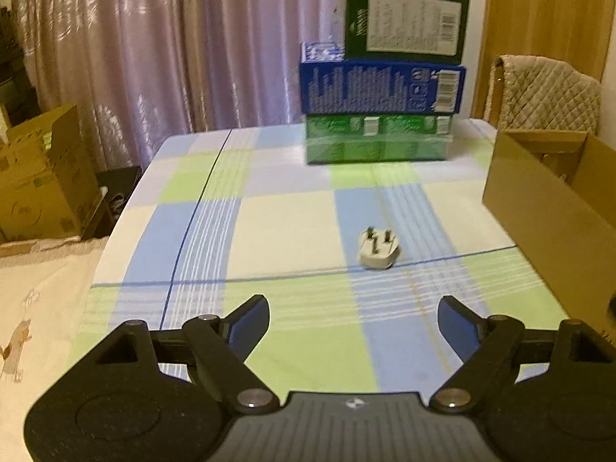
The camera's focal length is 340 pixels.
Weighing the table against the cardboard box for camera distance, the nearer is the cardboard box.
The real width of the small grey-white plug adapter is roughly 4.7 cm.
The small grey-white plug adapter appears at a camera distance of 40.0 cm.
